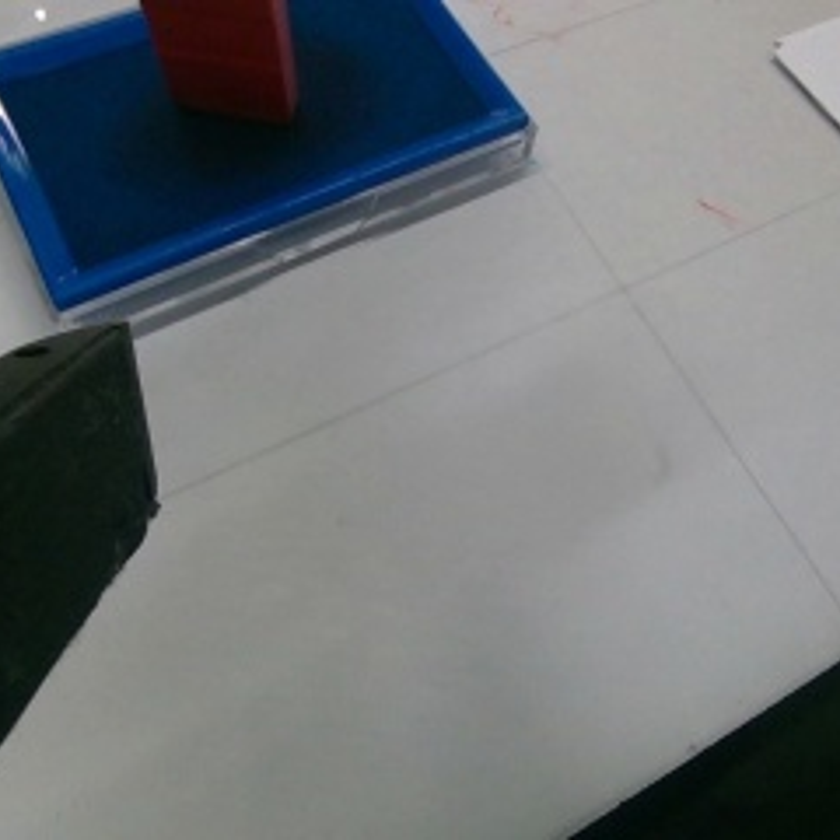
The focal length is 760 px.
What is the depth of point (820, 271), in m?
0.22
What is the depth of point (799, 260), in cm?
22.0
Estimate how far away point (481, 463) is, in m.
0.19
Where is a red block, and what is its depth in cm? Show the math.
Pixel: (222, 40)
Edges: (162, 61), (292, 61)
Apparent size = 292 - 162 = 130 px
Real size ~ 3.3 cm
Distance = focal length * real size / apparent size = 760 * 3.3 / 130 = 19.3 cm
